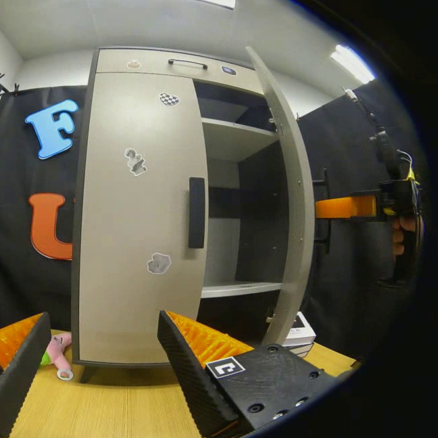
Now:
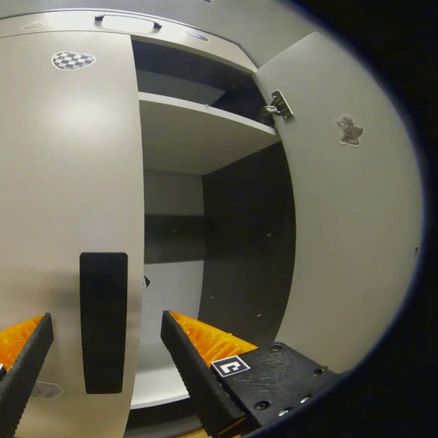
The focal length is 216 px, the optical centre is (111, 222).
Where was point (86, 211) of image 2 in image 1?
[188, 169]
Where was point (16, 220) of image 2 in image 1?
[162, 170]
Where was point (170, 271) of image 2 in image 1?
[220, 224]
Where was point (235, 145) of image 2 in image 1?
[255, 144]
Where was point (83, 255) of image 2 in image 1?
[192, 179]
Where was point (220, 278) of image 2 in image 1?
[251, 229]
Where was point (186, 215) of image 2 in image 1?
[228, 188]
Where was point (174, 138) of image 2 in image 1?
[219, 140]
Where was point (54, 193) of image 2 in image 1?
[176, 161]
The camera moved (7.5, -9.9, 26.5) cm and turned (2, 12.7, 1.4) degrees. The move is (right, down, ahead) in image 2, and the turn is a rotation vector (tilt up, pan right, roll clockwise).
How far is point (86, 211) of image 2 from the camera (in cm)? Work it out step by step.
In image 1: (188, 169)
Lens distortion: too large to triangulate
Depth by eye ≈ 16.0 cm
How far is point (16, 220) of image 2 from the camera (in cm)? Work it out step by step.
In image 1: (162, 170)
Lens distortion: too large to triangulate
Depth by eye ≈ 15.0 cm
